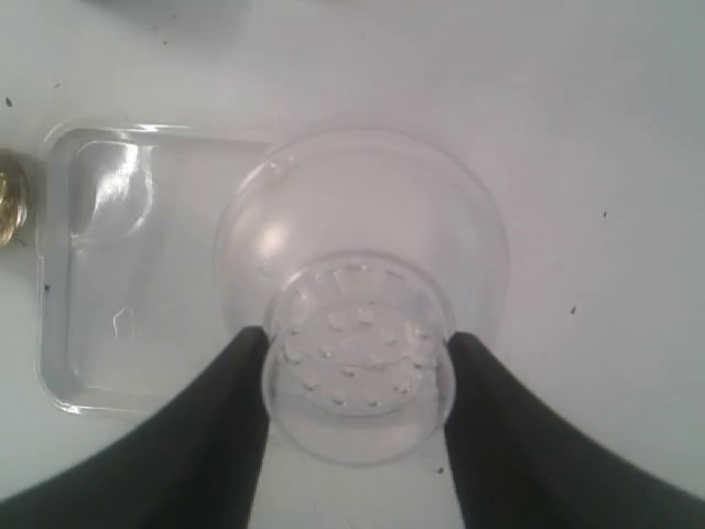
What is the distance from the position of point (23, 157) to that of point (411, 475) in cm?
29.9

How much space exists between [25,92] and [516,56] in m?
0.285

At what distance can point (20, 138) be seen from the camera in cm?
33.0

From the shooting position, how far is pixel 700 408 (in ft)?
0.988

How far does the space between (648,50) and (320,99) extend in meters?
0.176

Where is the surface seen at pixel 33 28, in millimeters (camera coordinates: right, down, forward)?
(-188, -125, 324)

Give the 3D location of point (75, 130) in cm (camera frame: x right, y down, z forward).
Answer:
(-16.4, -6.5, 32.6)

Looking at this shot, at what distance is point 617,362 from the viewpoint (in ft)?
0.999

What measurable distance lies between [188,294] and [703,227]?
29.1cm

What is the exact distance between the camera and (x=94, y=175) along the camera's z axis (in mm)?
327

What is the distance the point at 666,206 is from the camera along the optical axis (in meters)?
0.295

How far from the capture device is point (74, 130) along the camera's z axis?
1.069 feet

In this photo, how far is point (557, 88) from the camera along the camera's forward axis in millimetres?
295

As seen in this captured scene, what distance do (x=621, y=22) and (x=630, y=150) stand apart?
67 mm

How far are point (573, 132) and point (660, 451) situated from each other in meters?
0.183

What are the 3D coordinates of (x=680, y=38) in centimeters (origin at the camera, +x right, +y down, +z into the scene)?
(17.2, -10.5, 28.7)

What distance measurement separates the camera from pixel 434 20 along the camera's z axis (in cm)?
29.9

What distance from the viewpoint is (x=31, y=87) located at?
327mm
